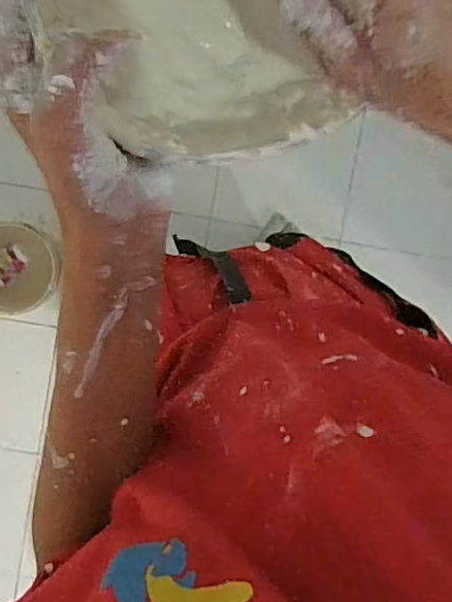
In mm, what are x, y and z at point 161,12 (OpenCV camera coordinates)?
(-36, -154, 319)

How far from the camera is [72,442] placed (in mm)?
322

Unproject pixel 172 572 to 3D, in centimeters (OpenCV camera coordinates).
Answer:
(-2.1, 9.9, 22.6)

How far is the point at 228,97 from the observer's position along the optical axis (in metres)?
0.335

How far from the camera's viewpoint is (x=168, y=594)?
21.9cm

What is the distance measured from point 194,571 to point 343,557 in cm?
5.2

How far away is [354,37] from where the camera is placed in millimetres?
257

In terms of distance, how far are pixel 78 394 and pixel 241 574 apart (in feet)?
0.430

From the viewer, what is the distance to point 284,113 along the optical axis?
326 mm

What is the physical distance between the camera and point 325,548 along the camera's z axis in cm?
22.5

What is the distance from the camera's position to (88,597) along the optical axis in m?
0.245

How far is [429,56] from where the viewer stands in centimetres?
24.1

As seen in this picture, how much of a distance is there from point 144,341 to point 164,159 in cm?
9.8

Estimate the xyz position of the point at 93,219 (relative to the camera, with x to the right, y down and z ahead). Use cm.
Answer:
(-6.0, -3.7, 26.4)

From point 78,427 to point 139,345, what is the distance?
0.182 ft

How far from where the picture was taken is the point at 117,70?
0.304 meters
